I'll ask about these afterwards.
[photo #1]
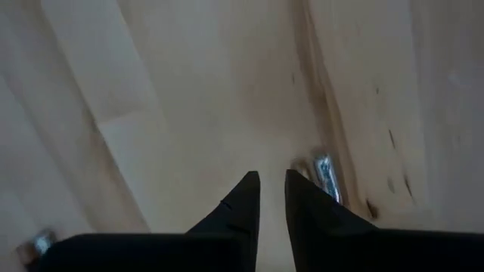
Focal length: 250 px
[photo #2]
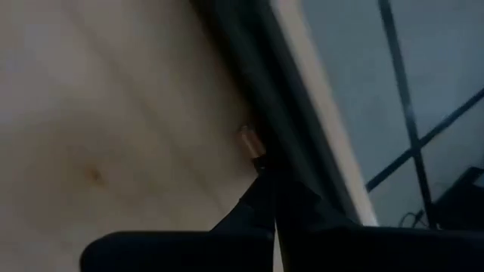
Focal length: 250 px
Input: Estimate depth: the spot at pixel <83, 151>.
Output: approx. 8.3cm
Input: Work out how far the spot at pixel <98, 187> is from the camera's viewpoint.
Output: approx. 8.7cm
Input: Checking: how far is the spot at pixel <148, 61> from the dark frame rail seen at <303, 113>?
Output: approx. 6.0cm
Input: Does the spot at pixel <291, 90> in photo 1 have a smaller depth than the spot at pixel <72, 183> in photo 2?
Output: no
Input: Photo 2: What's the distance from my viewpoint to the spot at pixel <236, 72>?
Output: approx. 9.5cm
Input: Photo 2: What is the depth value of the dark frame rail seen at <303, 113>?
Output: approx. 9.7cm
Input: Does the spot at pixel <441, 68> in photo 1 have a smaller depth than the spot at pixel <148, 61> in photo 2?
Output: no
